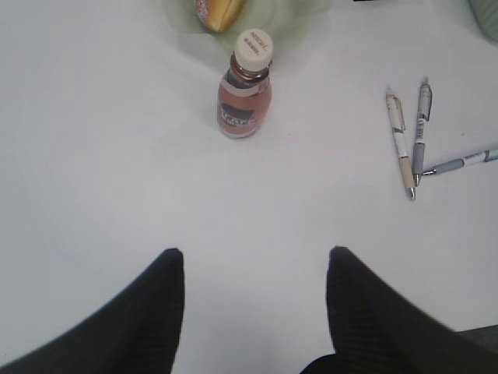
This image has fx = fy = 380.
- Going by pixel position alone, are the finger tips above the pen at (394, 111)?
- no
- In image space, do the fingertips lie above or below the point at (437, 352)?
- above
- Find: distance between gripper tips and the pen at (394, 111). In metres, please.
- 0.436 m
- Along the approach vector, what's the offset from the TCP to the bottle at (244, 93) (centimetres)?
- 26.9 cm
